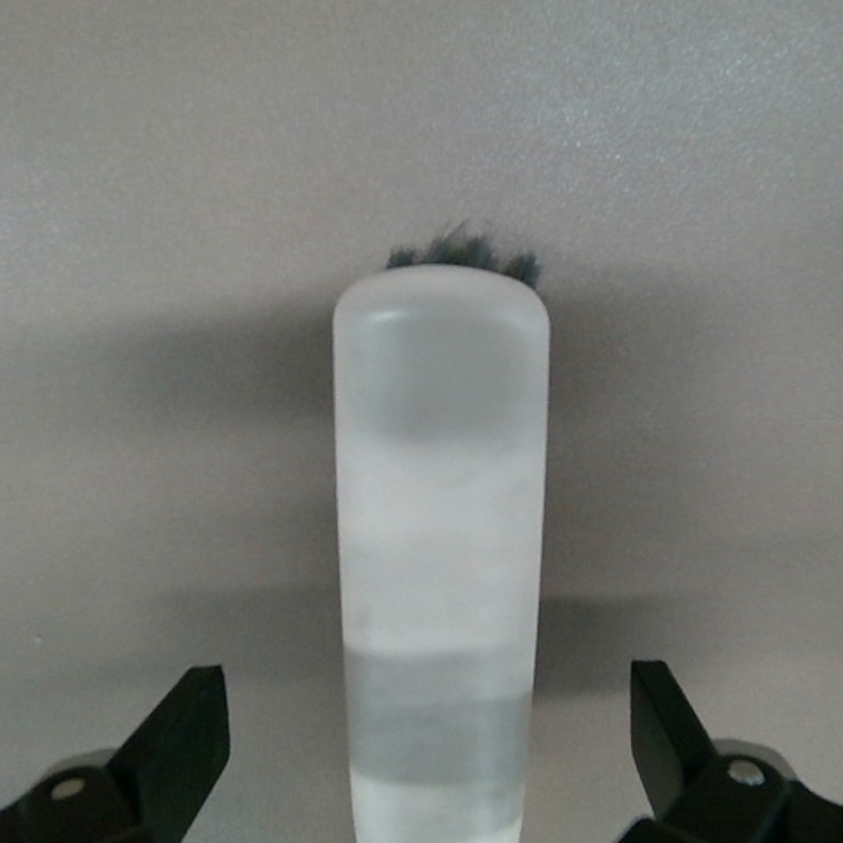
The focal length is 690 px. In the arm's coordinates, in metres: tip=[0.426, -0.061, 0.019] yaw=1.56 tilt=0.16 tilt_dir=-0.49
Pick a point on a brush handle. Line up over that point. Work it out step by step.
Brush handle: pixel (440, 345)
Spot straight below the gripper: (429, 675)
Offset right in the image: about 0.006 m
Offset up in the image: about 0.081 m
Image right, in the arm's axes = (cos(yaw), sin(yaw)) = (cos(1.56), sin(1.56)) = (0.011, 1.000)
Image up, in the arm's axes = (-sin(yaw), cos(yaw)) = (-1.000, 0.011)
Move = offset right * image right + offset up * image up = 0.006 * (0.011, 1.000) + 0.081 * (-1.000, 0.011) = (-0.081, 0.007) m
Goal = tip + move = (0.426, -0.061) + (-0.081, 0.007) = (0.345, -0.054) m
Length of the move = sqrt((-0.081)^2 + 0.007^2) = 0.081 m
Lined up already (within 0.02 m)? 0.081 >= 0.02, so no
